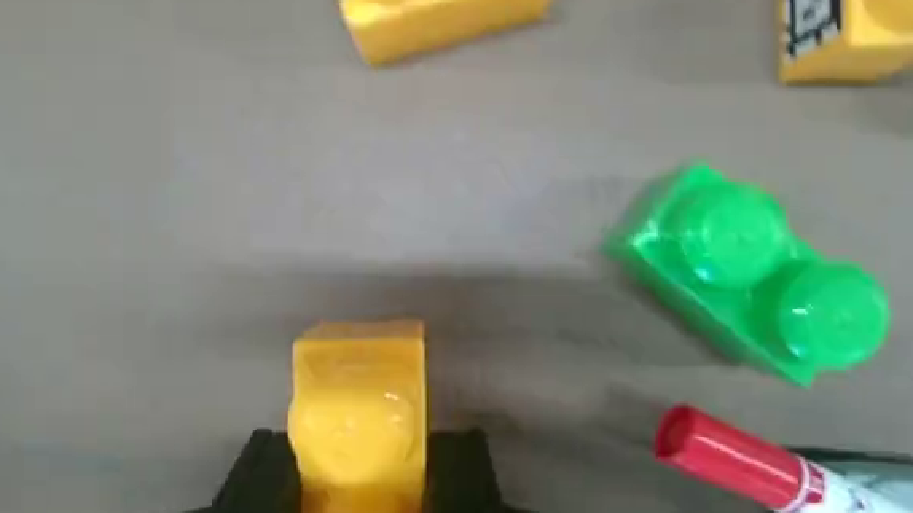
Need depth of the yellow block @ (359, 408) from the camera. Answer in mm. 122 mm
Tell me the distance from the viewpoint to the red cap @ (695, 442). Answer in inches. 6 in
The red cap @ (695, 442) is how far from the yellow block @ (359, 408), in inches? 3 in
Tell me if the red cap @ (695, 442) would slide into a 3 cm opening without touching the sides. Yes
